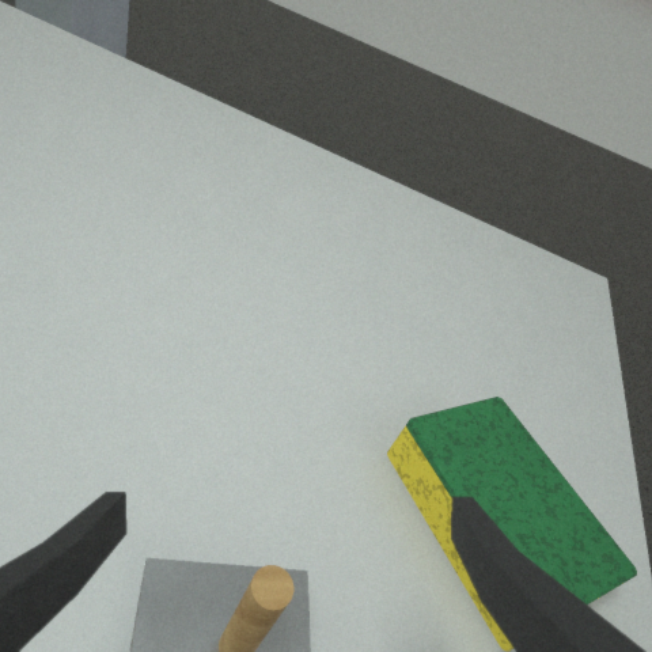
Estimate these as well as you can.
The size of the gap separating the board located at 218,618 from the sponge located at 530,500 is 3.1 in.
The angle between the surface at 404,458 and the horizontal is 90 deg.
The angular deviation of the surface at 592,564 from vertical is 90 deg.
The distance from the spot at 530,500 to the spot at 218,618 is 6.3 in.
